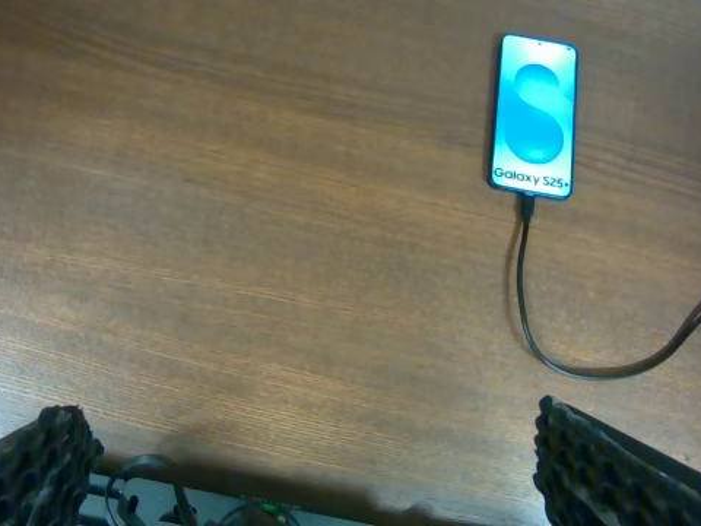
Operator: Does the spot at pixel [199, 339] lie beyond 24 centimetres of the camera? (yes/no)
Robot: yes
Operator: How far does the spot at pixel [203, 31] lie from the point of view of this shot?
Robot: 41.8 centimetres
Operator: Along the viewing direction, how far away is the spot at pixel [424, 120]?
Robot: 43.2 centimetres
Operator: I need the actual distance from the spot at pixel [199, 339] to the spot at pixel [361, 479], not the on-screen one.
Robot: 16.4 centimetres
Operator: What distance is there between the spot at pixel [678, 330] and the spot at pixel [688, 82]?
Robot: 24.9 centimetres
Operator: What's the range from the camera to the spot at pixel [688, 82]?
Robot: 48.5 centimetres
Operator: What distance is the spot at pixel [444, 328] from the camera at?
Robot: 39.4 centimetres
